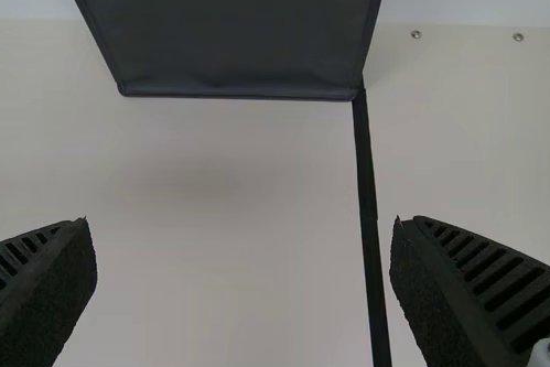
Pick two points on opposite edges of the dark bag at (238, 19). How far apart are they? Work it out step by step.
Actual span ≈ 29.4 cm
Opposite edges: (85, 19), (375, 19)
Apparent span = 375 - 85 = 290 px
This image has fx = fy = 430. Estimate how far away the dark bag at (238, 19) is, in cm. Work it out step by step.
Distance from the camera = focal length × actual span / apparent span = 430 × 29.4 / 290 = 43.6 cm
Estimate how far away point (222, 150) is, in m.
0.507
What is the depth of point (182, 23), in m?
0.441
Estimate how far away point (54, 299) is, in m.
0.091
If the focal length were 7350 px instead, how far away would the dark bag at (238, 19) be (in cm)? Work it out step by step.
Distance from the camera = focal length × actual span / apparent span = 7350 × 29.4 / 290 = 745.1 cm
